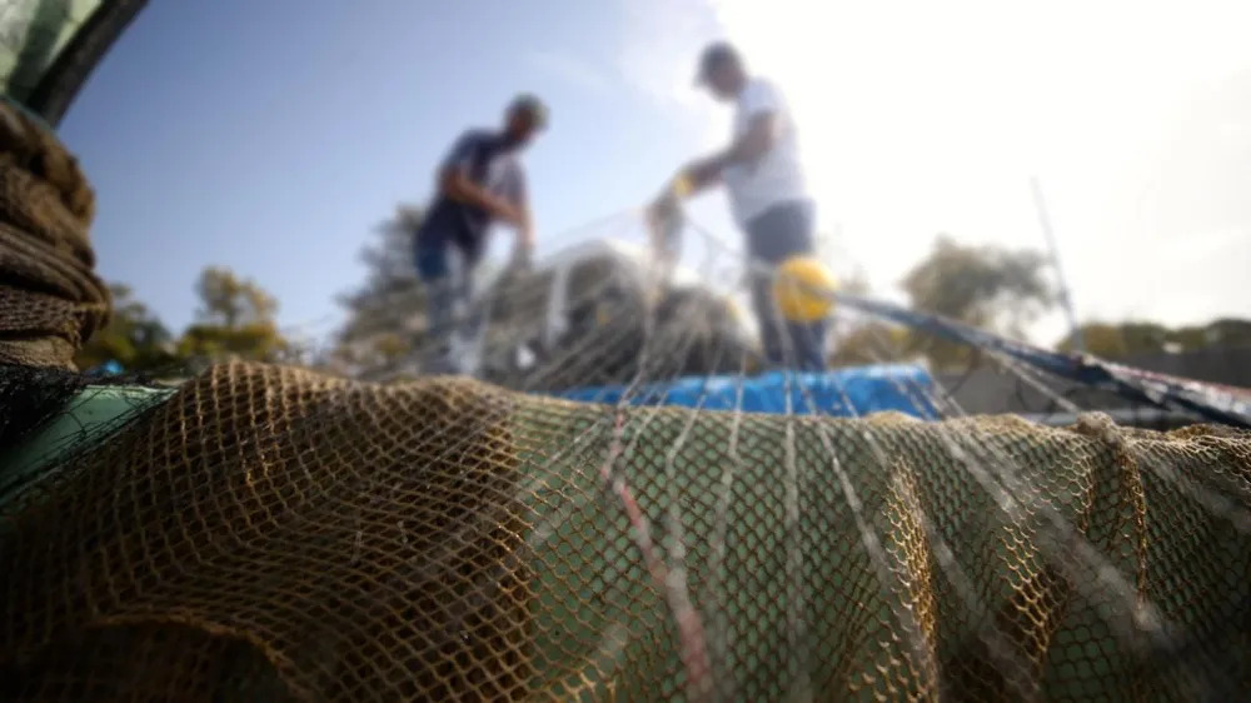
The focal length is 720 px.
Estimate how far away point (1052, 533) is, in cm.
123.2
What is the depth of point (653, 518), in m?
1.206
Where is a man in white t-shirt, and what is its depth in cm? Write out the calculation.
Location: (759, 195)
Endpoints: (727, 45), (800, 368)
Apparent size = sqrt((800 - 727)**2 + (368 - 45)**2) = 331 px
Real size ~ 145.2 cm
Distance = focal length * real size / apparent size = 720 * 145.2 / 331 = 315.8 cm
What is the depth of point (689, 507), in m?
1.219
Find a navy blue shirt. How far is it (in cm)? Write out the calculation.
Location: (483, 173)
Endpoints: (447, 244), (502, 134)
Apparent size = sqrt((502 - 447)**2 + (244 - 134)**2) = 123 px
Real size ~ 67.7 cm
Distance = focal length * real size / apparent size = 720 * 67.7 / 123 = 396.3 cm
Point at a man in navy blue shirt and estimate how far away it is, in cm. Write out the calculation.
Location: (473, 213)
Endpoints: (430, 370), (521, 95)
Apparent size = sqrt((521 - 430)**2 + (370 - 95)**2) = 290 px
Real size ~ 157.5 cm
Distance = focal length * real size / apparent size = 720 * 157.5 / 290 = 391.0 cm
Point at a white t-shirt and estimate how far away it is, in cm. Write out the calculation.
Location: (772, 164)
Endpoints: (762, 213), (767, 80)
Apparent size = sqrt((767 - 762)**2 + (213 - 80)**2) = 133 px
Real size ~ 58.7 cm
Distance = focal length * real size / apparent size = 720 * 58.7 / 133 = 317.8 cm
